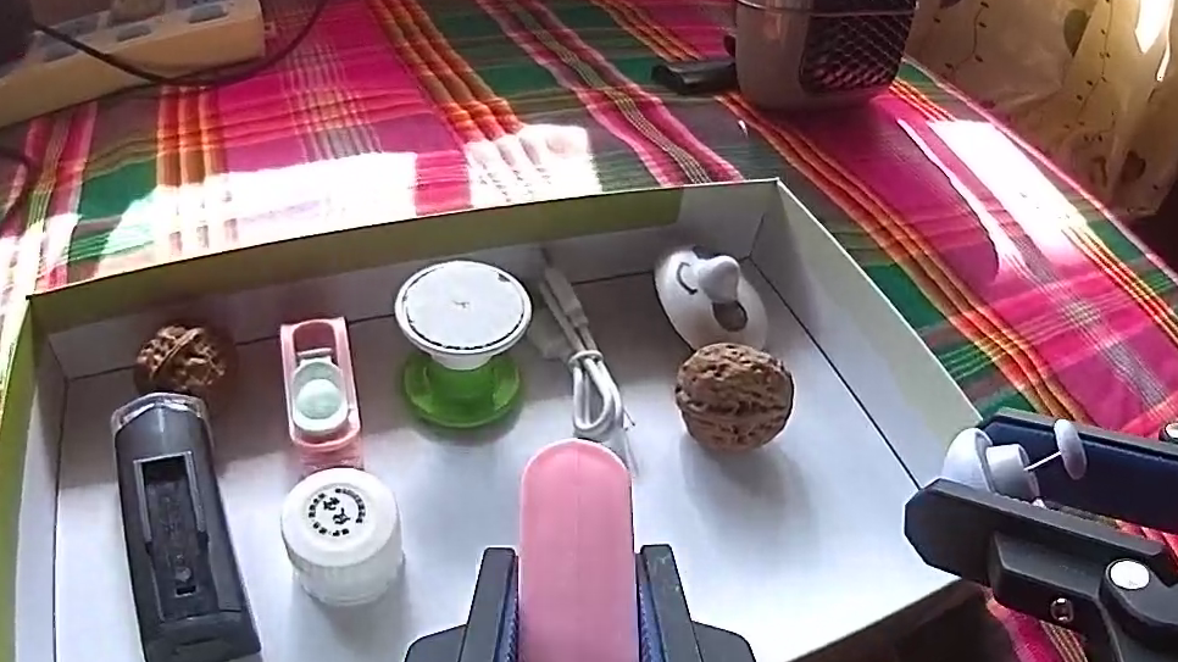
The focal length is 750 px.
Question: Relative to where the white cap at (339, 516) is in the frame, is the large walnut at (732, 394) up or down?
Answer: up

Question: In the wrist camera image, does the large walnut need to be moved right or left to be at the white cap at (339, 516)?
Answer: left

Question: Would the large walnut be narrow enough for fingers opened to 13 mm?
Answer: no

